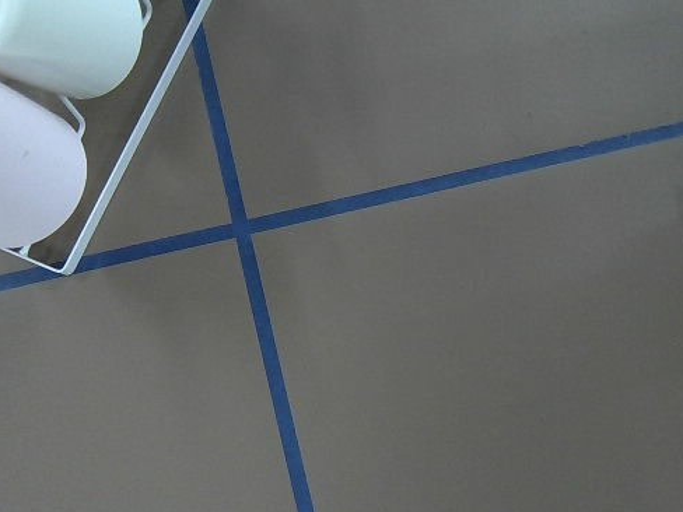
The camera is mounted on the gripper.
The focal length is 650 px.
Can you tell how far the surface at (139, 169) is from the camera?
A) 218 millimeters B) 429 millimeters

B) 429 millimeters

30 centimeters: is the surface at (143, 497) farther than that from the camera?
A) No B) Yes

B) Yes

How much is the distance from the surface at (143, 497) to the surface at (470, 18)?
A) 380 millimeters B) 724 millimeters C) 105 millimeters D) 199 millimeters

A) 380 millimeters

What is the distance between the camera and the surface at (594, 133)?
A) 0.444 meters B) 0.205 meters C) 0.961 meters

A) 0.444 meters

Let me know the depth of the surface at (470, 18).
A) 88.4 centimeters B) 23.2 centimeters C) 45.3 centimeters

C) 45.3 centimeters

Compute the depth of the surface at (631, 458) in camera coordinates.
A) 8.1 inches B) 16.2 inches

B) 16.2 inches

